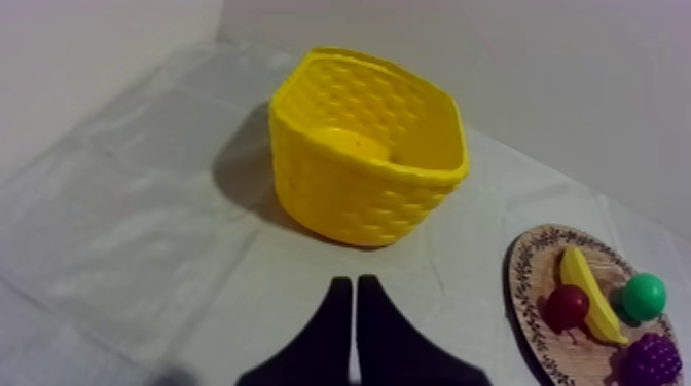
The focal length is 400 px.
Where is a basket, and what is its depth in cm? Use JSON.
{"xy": [368, 140], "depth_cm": 53.5}
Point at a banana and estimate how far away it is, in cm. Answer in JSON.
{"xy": [574, 270], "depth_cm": 41.8}
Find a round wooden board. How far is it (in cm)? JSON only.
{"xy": [577, 359], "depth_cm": 34.1}
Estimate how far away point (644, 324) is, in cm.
40.6
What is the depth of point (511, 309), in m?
0.384
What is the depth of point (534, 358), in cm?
33.8
